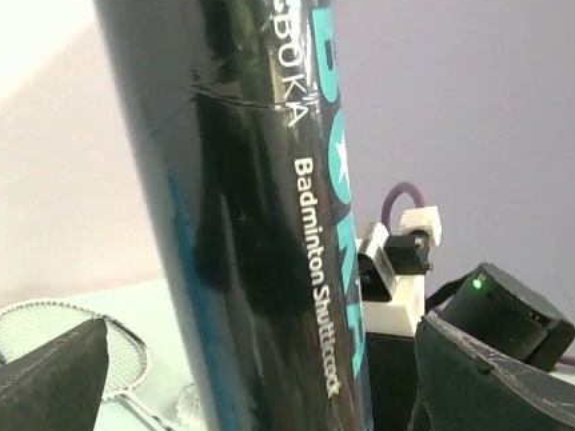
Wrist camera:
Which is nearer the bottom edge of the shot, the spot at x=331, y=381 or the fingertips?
The spot at x=331, y=381.
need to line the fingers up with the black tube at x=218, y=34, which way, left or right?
Left.
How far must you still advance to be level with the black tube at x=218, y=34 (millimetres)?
43 mm.
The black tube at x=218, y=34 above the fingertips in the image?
Yes.
